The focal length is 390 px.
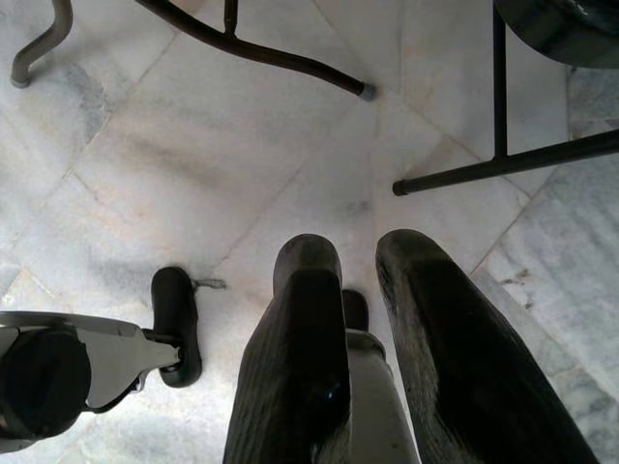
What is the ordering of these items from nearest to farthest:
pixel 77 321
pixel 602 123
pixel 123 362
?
pixel 77 321 < pixel 123 362 < pixel 602 123

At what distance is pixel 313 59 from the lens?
64.5 centimetres

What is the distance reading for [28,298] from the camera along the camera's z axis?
2.209ft

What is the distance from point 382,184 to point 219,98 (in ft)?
1.01

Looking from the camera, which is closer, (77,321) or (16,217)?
(77,321)

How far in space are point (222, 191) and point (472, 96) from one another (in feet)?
1.42

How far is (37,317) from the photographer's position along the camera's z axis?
1.132ft

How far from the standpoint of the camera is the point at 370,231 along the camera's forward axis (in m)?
0.63

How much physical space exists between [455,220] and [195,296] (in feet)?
1.45

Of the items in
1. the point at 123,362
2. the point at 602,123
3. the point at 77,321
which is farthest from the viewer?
the point at 602,123

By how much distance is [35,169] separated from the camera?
26.81 inches

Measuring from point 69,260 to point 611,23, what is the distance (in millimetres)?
756

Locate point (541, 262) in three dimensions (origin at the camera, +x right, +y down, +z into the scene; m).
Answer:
(0.370, 0.053, 0.619)

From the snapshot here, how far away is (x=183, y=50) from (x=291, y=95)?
0.666ft

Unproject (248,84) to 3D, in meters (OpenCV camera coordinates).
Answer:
(-0.103, -0.242, 0.651)

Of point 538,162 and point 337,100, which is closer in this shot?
point 538,162

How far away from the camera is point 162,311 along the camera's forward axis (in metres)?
0.63

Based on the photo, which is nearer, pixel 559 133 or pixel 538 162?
pixel 538 162

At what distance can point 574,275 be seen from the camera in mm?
615

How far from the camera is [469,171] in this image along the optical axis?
514 mm

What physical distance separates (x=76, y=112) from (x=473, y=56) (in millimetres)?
676

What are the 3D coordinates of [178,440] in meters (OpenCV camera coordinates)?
(-0.217, 0.350, 0.643)

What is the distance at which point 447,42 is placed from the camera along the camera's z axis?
2.056 feet
